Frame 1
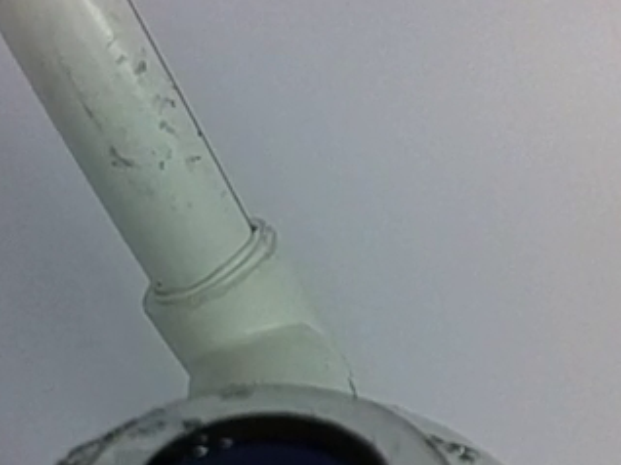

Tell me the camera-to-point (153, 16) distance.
473 millimeters
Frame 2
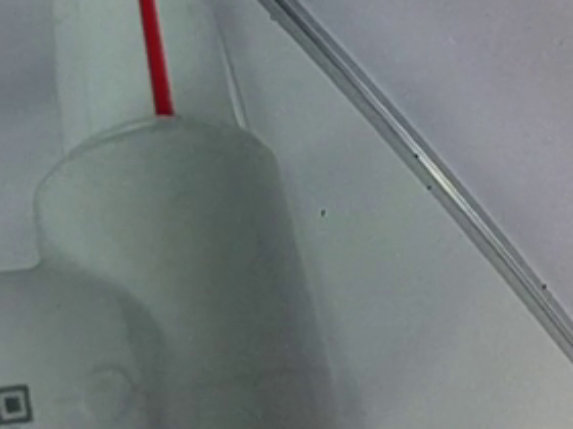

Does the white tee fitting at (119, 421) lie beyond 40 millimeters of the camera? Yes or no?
yes
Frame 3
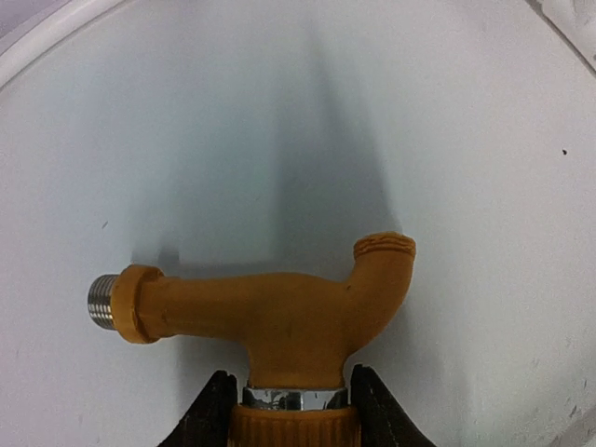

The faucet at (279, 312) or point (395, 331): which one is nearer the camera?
the faucet at (279, 312)
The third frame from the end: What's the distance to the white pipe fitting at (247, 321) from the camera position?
141 millimeters
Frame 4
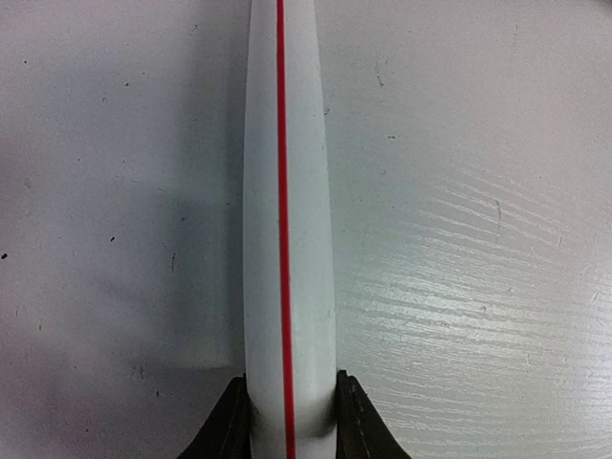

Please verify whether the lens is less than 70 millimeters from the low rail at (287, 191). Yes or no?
no
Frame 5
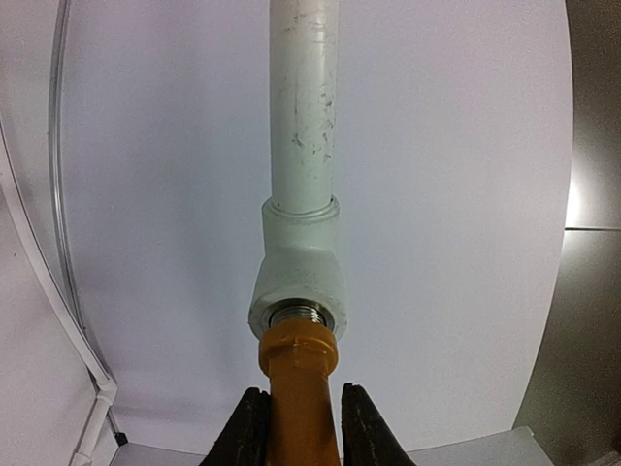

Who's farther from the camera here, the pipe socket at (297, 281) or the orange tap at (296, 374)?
the pipe socket
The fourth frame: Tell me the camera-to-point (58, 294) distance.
106 millimeters
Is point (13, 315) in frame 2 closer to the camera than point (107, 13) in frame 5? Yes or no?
yes
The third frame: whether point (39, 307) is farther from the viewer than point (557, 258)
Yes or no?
yes
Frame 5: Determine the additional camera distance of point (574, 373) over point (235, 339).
106 millimeters
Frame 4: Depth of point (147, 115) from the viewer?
119 millimeters
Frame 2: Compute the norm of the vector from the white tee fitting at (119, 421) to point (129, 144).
32 millimeters
